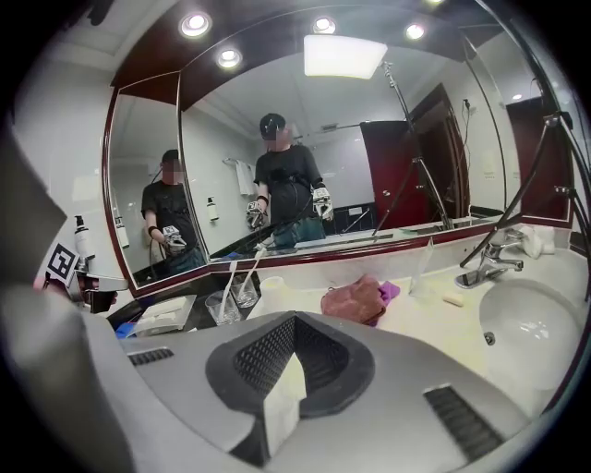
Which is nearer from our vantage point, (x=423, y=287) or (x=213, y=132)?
(x=423, y=287)

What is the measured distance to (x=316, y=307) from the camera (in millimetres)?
368

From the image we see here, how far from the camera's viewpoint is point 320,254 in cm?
41.2

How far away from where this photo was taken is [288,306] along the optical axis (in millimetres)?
364

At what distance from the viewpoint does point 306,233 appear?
107.4 centimetres

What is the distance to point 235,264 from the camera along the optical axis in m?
0.39

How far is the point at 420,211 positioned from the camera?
1352mm

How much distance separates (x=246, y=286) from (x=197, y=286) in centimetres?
27.7

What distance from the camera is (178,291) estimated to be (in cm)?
46.5

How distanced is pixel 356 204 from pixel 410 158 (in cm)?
113.7

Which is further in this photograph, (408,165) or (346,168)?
(346,168)

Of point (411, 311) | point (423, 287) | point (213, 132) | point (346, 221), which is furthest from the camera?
point (346, 221)

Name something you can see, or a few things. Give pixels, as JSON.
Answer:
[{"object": "clear glass cup", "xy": [221, 308]}]

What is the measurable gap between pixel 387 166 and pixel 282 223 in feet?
4.47

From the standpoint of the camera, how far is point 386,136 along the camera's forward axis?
1.22m

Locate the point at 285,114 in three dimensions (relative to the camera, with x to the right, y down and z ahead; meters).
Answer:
(-0.126, -1.447, 1.277)

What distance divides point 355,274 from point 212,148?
138.0 centimetres

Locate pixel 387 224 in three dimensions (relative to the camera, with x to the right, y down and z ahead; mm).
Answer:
(1077, -189, 1481)
